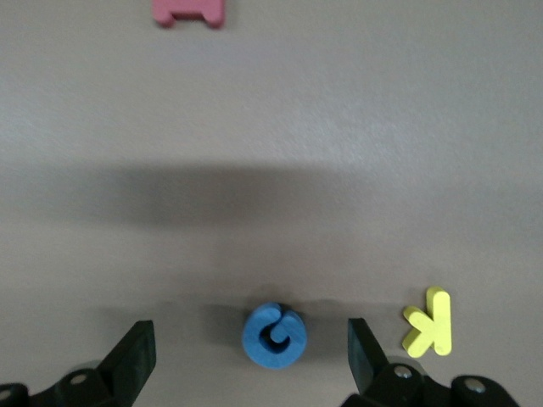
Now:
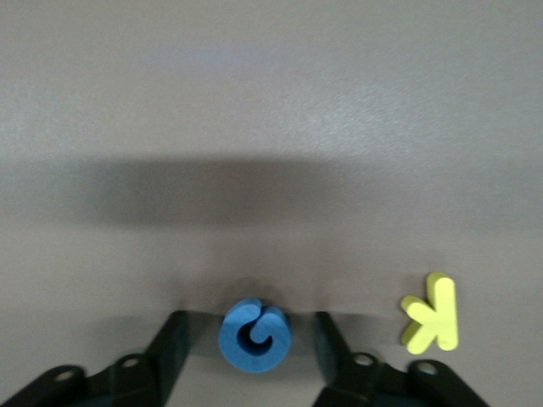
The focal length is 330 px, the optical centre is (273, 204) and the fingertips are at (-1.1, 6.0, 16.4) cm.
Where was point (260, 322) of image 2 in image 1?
[280, 324]
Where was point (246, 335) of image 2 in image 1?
[267, 335]
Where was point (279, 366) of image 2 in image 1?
[293, 364]
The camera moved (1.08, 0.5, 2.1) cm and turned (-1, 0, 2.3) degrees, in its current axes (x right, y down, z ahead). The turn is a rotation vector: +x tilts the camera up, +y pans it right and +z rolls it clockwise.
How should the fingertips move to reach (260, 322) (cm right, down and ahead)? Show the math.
Same point in image 1: (280, 324)
Lens distortion: small
Without the rotation = (280, 324) rotated by (1, 0, -2.3) degrees = (285, 317)
Parallax in x = 285 - 260 = 25 px
Pixels from centre = 285 - 273 = 12 px
Depth = (focal length × move right - pixels from centre × move ahead) / parallax = (330 × 1.08 - 12 × 2.1) / 25 = (356.4 - 25.2) / 25 = 331.2 / 25 = 13.2 cm
Right of the camera = (x - centre x) × depth / focal length = (260 - 273) × 13.2 / 330 = -0.5 cm
Down from the camera = (y - centre y) × depth / focal length = (322 - 204) × 13.2 / 330 = 4.7 cm
Offset = (right, down, depth) - fingertips = (-0.5, 4.7, 13.2) - (-1.1, 6.0, 16.4) = (0.6, -1.3, -3.2) cm
Would closing now pinch that exact spot? maybe
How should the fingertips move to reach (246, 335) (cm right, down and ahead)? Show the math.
Same point in image 1: (267, 335)
Lens distortion: small
Without the rotation = (267, 335) rotated by (1, 0, -2.3) degrees = (272, 329)
Parallax in x = 272 - 246 = 26 px
Pixels from centre = 272 - 273 = -1 px
Depth = (focal length × move right - pixels from centre × move ahead) / parallax = (330 × 1.08 - (-1) × 2.1) / 26 = (356.4 - (-2.1)) / 26 = 358.5 / 26 = 13.8 cm
Right of the camera = (x - centre x) × depth / focal length = (246 - 273) × 13.8 / 330 = -1.1 cm
Down from the camera = (y - centre y) × depth / focal length = (335 - 204) × 13.8 / 330 = 5.5 cm
Offset = (right, down, depth) - fingertips = (-1.1, 5.5, 13.8) - (-1.1, 6.0, 16.4) = (0.0, -0.5, -2.6) cm
Would closing now pinch that exact spot? maybe
